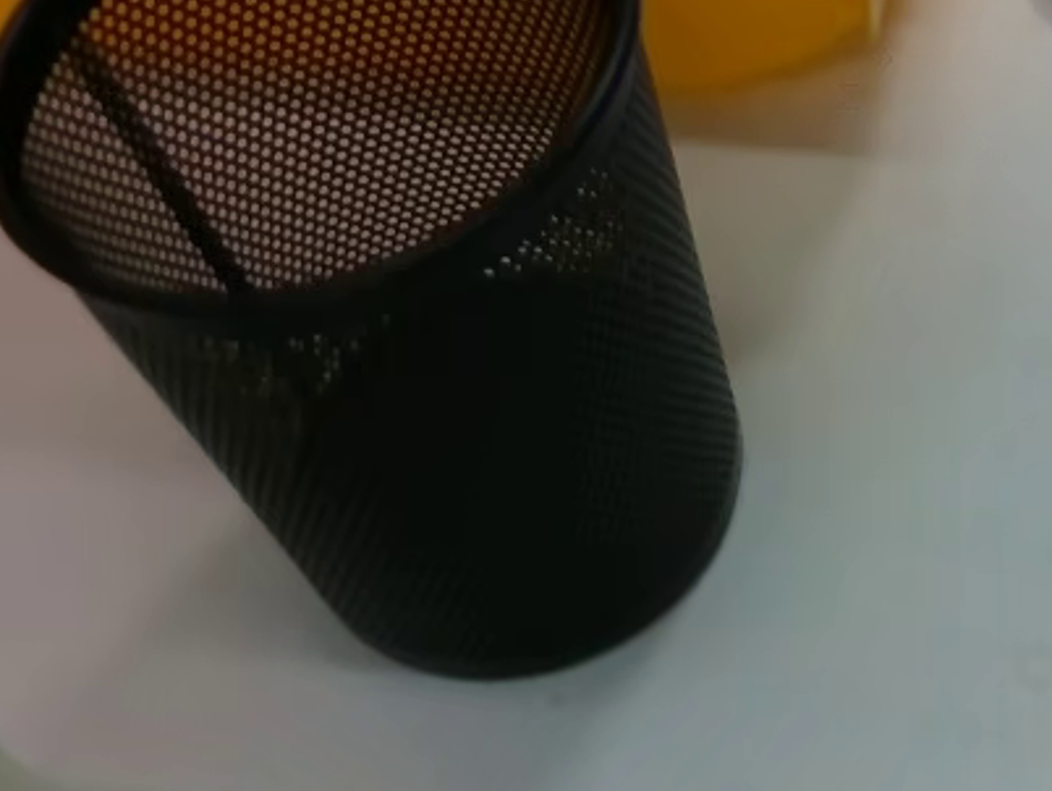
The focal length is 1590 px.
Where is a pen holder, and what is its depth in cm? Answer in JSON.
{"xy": [325, 129], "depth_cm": 24.4}
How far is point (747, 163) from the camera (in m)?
0.315
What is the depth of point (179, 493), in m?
0.294
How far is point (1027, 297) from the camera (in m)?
0.288
